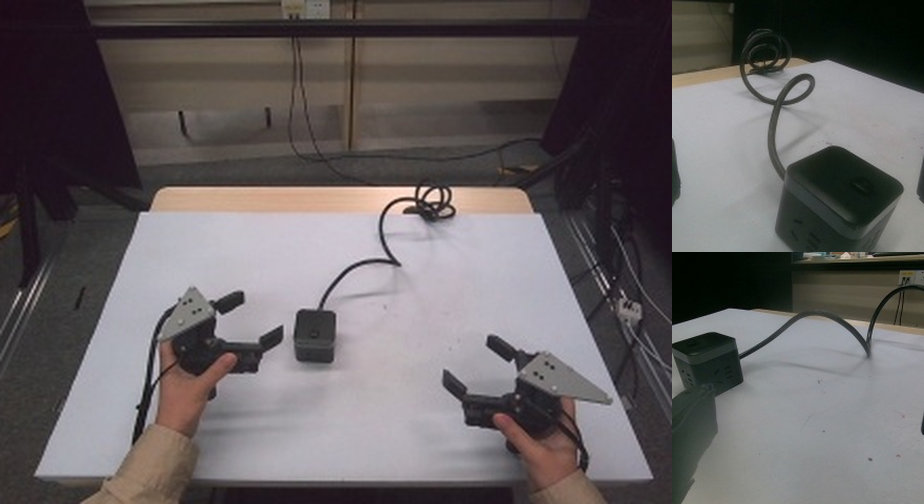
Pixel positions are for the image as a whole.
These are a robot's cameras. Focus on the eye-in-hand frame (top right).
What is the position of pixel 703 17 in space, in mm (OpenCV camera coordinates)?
(-568, -647, 1530)

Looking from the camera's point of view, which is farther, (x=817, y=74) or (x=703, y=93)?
(x=817, y=74)

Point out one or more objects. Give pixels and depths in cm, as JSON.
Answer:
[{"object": "cube", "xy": [839, 209], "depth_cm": 14.5}]

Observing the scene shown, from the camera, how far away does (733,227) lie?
187 mm

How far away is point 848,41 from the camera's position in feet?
3.328

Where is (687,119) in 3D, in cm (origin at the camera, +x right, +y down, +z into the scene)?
(-13.3, -0.8, 30.3)

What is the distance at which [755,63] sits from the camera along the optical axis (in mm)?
490

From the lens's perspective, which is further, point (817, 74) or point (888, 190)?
point (817, 74)

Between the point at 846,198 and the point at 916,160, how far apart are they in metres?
0.199

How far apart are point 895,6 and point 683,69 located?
1.244 meters

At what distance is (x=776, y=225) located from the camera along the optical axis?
7.31 inches

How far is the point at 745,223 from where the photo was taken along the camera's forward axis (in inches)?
7.56

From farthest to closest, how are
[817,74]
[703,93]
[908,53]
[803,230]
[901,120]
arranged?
[908,53]
[817,74]
[901,120]
[703,93]
[803,230]

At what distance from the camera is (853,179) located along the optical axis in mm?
169

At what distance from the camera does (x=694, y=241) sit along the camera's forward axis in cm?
17.0

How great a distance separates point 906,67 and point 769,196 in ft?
2.436

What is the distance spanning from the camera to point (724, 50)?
5.739ft

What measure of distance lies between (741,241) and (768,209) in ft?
0.122
